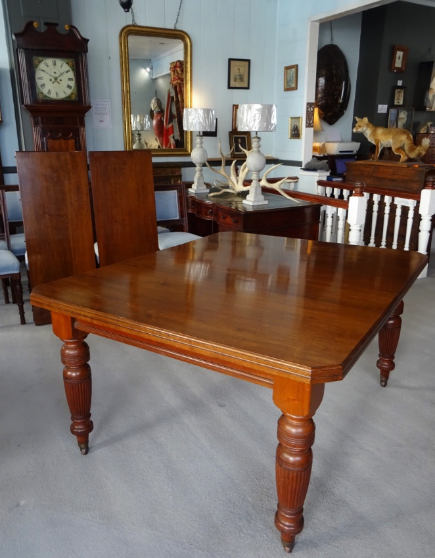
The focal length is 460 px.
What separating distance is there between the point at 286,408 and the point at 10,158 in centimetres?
426

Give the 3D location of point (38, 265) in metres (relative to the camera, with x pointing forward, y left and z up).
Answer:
(2.85, 1.12, 0.09)

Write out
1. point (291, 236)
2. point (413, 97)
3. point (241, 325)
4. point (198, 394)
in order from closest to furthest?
1. point (241, 325)
2. point (198, 394)
3. point (291, 236)
4. point (413, 97)

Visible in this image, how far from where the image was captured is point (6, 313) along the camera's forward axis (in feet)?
11.0

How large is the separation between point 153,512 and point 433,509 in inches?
38.1

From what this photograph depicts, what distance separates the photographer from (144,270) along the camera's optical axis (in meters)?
1.91

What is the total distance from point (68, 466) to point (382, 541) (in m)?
1.16

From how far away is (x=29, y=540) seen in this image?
146cm

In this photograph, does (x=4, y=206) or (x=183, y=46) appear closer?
(x=4, y=206)

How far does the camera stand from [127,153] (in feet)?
9.42

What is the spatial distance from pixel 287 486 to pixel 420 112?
6.98m

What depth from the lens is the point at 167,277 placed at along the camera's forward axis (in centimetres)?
181

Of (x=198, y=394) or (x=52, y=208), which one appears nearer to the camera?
(x=198, y=394)

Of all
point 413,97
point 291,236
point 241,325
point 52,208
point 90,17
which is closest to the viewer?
point 241,325

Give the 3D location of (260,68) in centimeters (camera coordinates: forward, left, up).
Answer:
(555, -52, 257)

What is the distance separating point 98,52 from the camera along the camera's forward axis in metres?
4.66

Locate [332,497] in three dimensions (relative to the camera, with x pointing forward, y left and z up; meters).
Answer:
(1.65, -0.41, -0.78)

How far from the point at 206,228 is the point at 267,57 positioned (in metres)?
2.67

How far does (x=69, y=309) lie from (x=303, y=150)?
4533 mm

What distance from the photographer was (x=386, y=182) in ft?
14.4

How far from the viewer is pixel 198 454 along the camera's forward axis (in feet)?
6.13

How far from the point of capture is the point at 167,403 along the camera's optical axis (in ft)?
7.33

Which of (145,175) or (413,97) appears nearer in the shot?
(145,175)
